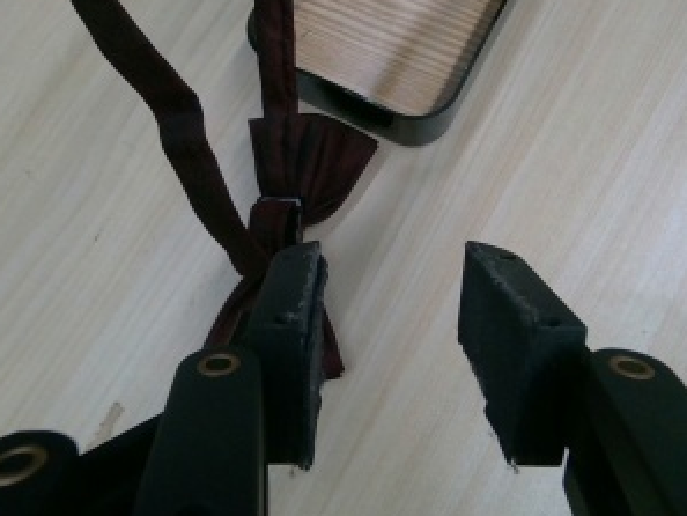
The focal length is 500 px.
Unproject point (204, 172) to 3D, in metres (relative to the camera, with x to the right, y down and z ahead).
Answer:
(-0.039, -0.024, 0.140)

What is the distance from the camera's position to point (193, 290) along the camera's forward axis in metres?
0.229

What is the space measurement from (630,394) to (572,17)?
0.747ft

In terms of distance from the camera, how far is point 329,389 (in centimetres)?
21.4

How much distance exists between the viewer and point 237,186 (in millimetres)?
237

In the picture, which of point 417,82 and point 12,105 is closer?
point 417,82

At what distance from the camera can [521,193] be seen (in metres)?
0.221

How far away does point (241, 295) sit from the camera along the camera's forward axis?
21.2cm

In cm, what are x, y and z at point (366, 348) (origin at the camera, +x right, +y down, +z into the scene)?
(1.0, 3.9, 21.6)

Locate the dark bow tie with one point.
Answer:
[306, 167]

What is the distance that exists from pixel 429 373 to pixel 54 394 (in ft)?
0.550

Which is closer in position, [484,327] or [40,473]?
[40,473]

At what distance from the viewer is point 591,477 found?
67 mm

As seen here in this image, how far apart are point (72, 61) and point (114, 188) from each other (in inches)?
3.03

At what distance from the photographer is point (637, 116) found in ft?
0.730

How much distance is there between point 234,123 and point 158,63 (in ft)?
0.406

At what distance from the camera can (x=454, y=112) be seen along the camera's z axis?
219 mm

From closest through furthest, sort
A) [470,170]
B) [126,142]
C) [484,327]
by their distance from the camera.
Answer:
[484,327] → [470,170] → [126,142]
